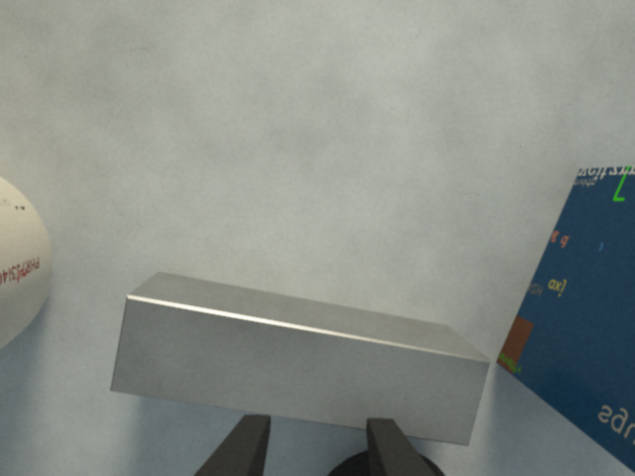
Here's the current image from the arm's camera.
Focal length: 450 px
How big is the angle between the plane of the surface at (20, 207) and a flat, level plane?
84 degrees

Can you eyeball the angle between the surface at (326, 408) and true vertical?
90 degrees

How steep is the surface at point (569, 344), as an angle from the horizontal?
90 degrees

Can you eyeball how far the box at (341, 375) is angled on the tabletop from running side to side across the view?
12 degrees

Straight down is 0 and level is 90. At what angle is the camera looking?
9 degrees

